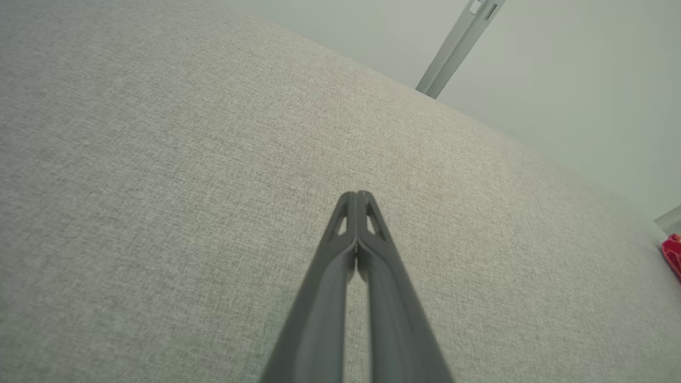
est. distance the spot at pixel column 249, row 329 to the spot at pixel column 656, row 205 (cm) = 123.2
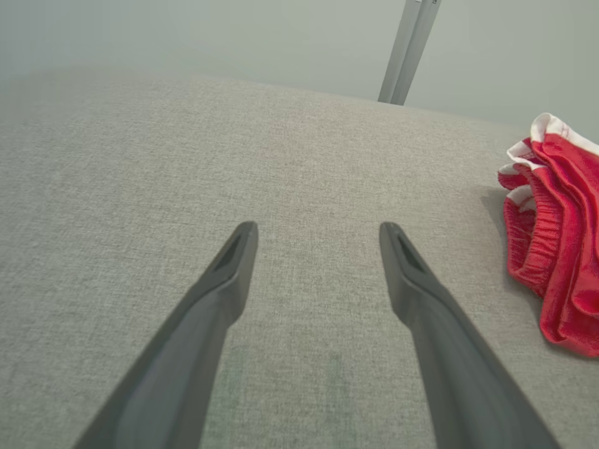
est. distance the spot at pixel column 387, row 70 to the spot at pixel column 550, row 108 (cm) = 39.2
